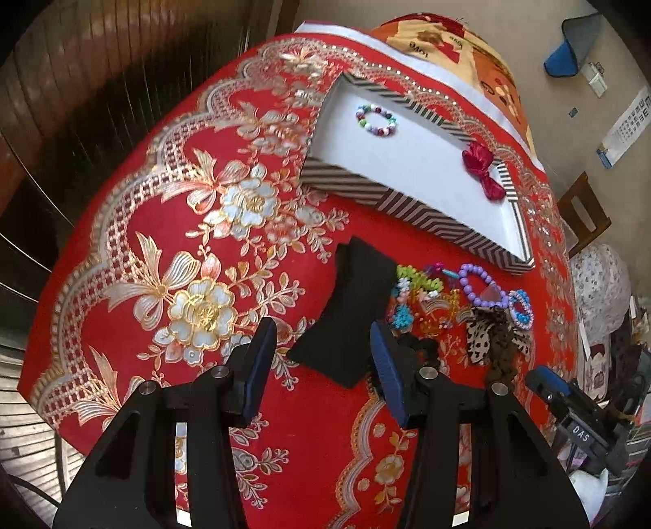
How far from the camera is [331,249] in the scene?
0.696 ft

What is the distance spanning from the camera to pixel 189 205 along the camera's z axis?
0.624 feet

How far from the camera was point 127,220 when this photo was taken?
0.168m

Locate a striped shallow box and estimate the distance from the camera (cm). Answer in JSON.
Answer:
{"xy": [411, 205], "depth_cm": 21.9}

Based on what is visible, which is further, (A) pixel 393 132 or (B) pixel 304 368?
(A) pixel 393 132

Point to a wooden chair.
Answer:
(586, 212)

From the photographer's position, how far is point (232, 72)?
27.8cm

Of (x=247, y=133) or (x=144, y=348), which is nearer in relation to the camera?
(x=144, y=348)

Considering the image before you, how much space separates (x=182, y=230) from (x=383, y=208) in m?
0.182

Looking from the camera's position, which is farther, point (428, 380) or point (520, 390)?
point (520, 390)

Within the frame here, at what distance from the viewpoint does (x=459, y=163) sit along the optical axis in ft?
1.108

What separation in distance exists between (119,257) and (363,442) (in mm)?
245

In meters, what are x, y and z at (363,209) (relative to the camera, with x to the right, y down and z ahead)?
(0.041, -0.056, 0.239)

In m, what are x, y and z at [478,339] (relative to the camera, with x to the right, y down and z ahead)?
(0.167, 0.078, 0.223)

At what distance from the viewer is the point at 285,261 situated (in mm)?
197

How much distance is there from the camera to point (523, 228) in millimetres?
285

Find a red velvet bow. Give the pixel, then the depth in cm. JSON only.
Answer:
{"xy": [483, 169], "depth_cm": 32.4}

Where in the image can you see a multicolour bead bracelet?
(376,120)

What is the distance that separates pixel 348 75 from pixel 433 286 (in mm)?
316

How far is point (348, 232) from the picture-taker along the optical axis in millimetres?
224

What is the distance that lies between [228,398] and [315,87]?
39.5cm

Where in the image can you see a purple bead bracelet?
(478, 285)
